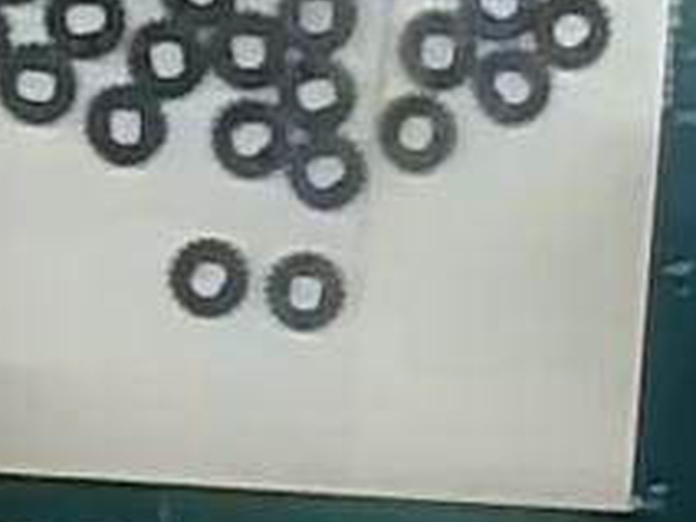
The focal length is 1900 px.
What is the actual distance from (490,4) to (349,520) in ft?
0.240

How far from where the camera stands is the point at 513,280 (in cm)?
26.0

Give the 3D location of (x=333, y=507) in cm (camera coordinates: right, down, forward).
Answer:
(-0.2, 3.4, 26.5)

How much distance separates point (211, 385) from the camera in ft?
0.850

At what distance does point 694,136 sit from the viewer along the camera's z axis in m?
0.258

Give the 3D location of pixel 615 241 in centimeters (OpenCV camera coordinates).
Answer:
(3.6, -0.3, 25.9)

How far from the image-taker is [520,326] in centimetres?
26.0

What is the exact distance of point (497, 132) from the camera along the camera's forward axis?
258 mm

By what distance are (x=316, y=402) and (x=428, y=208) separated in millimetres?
30

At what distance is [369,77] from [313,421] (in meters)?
0.047

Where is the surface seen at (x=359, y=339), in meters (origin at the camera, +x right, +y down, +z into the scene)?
(0.002, 0.011, 0.260)

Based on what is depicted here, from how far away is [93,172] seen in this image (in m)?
0.260

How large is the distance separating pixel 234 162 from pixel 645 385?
0.063 m

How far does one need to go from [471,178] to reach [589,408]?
3.5cm

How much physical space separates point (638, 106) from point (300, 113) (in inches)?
1.79

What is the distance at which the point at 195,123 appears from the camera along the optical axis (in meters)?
0.259

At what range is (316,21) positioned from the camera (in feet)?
0.845

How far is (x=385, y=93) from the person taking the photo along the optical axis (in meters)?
0.258
